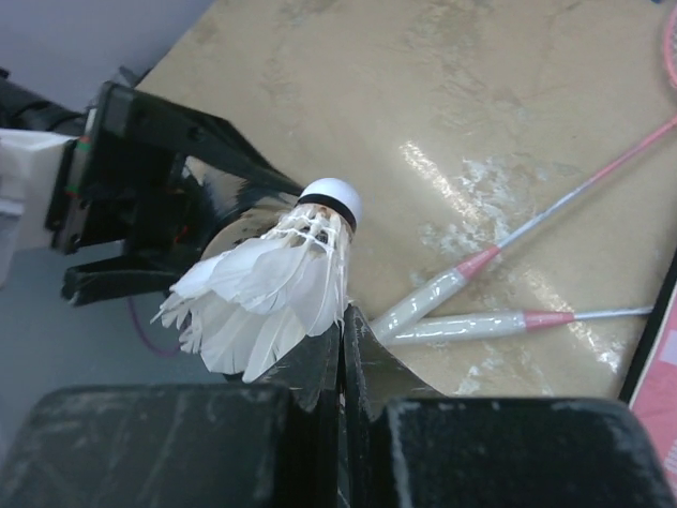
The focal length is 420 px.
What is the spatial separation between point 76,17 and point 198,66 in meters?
0.17

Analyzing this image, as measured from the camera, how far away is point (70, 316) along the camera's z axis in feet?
2.09

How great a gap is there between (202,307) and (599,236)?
399 millimetres

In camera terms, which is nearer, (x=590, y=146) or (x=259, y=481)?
(x=259, y=481)

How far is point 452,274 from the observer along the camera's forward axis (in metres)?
0.41

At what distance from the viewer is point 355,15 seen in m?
0.56

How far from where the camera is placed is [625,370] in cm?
37.3

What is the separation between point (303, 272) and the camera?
0.13 metres

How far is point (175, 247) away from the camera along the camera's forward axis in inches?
11.95

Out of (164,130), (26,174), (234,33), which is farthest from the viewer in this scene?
(234,33)

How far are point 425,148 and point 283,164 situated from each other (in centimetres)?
18.7

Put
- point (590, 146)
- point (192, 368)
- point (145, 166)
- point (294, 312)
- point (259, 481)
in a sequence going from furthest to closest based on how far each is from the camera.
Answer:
point (192, 368), point (590, 146), point (145, 166), point (294, 312), point (259, 481)

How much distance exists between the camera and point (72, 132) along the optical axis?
24.0cm

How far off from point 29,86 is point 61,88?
0.04 meters

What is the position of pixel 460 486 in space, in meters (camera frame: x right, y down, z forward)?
(0.008, 0.016, 0.029)

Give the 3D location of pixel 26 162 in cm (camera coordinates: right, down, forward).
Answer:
(-14.2, -4.2, 19.3)

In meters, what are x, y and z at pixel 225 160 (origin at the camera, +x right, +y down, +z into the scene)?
(-0.067, -0.055, 0.251)

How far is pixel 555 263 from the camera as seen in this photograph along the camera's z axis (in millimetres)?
412

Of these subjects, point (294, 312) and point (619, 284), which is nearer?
point (294, 312)

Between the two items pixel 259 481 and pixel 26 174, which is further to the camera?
pixel 26 174

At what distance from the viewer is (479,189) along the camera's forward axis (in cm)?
45.5

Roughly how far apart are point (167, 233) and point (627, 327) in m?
0.40

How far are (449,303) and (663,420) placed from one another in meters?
0.21
